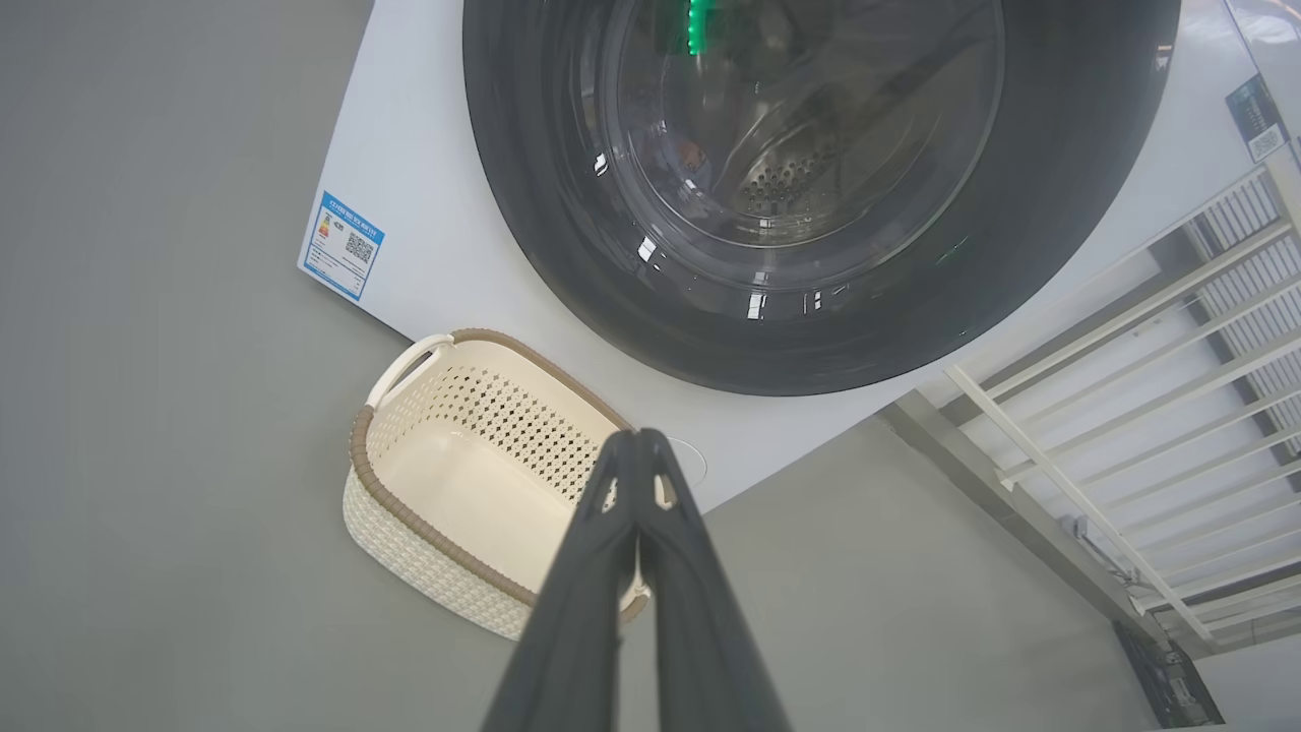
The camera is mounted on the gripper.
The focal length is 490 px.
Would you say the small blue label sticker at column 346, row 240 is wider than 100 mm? No.
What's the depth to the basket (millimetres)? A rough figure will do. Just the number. 560
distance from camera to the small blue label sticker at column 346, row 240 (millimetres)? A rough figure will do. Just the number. 499
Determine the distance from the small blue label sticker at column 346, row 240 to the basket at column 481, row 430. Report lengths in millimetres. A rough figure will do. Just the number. 244
